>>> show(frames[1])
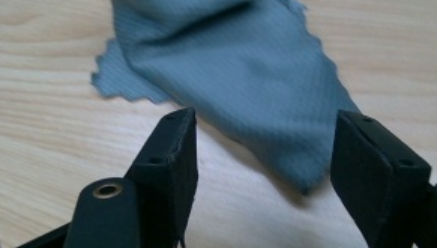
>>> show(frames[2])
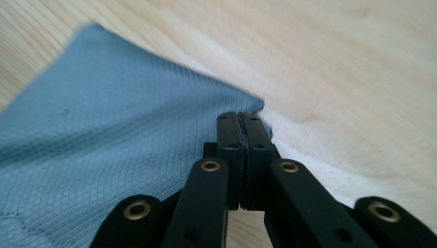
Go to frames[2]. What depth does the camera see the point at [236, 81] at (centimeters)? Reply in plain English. Maybe 14.1 cm.
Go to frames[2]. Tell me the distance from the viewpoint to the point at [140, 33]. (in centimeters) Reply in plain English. 15.2 cm, roughly.
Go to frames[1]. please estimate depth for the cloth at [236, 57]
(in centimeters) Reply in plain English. Looks like 15.5 cm.
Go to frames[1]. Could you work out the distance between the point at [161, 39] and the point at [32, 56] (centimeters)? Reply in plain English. About 8.4 cm, straight-line.
